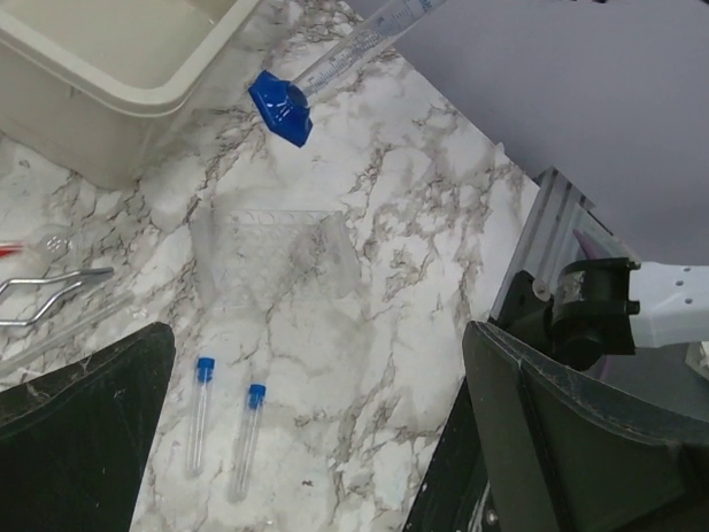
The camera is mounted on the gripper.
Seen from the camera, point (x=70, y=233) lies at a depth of 0.368 metres.
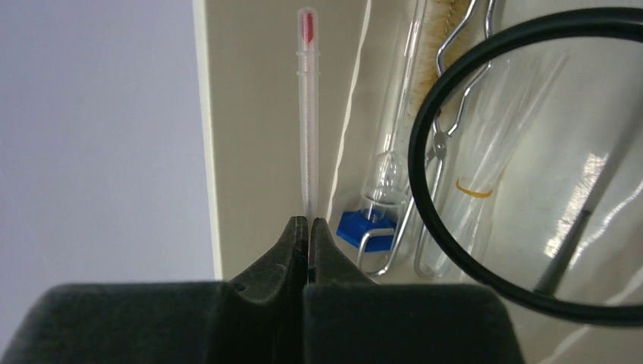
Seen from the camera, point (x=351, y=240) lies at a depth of 0.270 metres.
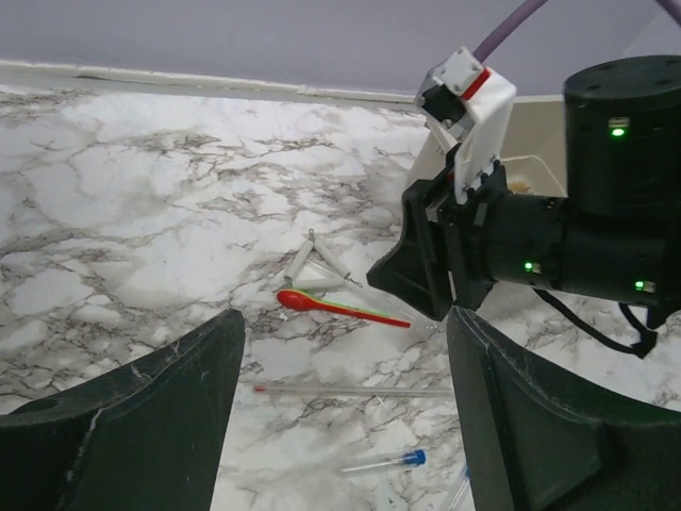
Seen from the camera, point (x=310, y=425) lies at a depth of 0.415 metres.
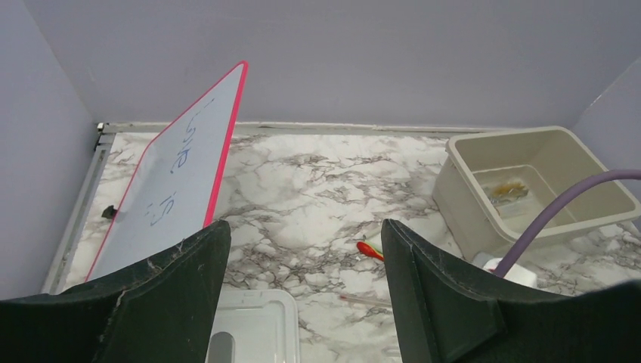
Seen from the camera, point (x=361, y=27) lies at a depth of 0.596 metres.
